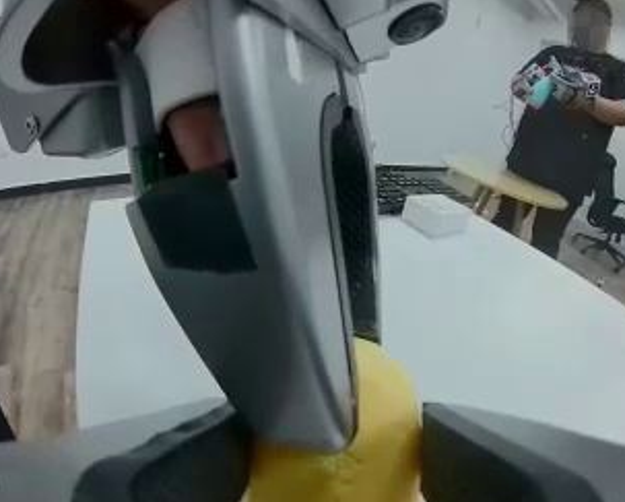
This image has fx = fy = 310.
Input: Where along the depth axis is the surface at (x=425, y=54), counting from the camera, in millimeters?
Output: 2959
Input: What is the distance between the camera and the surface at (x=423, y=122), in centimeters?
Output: 349.2
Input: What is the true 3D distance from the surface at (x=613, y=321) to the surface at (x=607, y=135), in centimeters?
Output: 131.2
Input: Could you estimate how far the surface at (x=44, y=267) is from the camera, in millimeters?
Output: 1251
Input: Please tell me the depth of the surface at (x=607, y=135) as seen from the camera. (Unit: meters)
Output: 0.999
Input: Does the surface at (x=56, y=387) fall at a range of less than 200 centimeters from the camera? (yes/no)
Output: yes
